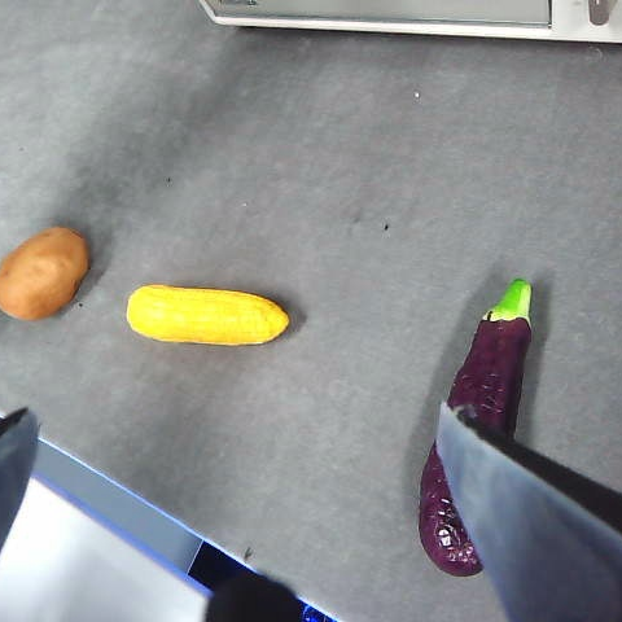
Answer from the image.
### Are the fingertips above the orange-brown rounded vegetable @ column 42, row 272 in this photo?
no

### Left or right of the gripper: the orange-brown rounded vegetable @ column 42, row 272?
left

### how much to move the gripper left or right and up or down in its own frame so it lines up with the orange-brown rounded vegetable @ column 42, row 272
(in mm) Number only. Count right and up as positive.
-173, -79

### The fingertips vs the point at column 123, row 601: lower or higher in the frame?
higher

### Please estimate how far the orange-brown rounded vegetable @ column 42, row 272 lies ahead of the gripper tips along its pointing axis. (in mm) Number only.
362

